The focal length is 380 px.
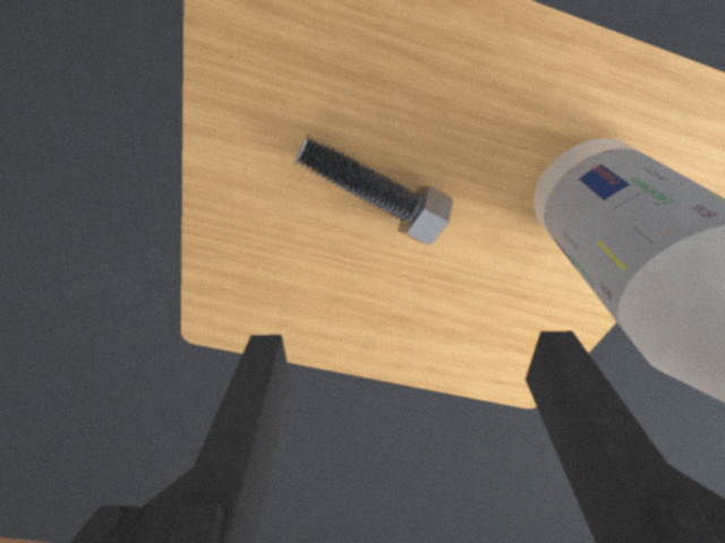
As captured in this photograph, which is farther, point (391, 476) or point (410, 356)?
point (391, 476)

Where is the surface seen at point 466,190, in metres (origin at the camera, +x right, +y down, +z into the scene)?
(0.053, -0.041, 0.195)

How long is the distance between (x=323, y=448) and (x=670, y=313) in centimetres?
29.6

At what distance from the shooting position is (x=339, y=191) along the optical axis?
0.196 metres

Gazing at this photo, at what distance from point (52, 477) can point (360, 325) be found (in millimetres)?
367

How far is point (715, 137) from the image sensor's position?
0.178 meters

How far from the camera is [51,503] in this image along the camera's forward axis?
1.334 ft

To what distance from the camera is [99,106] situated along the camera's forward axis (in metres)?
0.173

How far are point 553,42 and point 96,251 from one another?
0.253 metres

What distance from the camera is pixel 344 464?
0.353m

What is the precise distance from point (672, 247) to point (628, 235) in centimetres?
1.6

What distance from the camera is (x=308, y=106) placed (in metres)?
0.172

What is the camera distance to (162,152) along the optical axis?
0.185 meters

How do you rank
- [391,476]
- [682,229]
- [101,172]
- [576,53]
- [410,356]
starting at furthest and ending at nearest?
[391,476] > [410,356] > [101,172] > [576,53] > [682,229]

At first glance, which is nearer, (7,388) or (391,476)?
(7,388)

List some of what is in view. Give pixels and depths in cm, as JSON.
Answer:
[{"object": "bottle", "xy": [645, 252], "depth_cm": 12.2}, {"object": "bolt", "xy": [381, 191], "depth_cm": 17.7}]

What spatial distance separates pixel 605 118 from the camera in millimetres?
174

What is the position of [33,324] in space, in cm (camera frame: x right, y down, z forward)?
(-21.8, 3.5, 25.3)
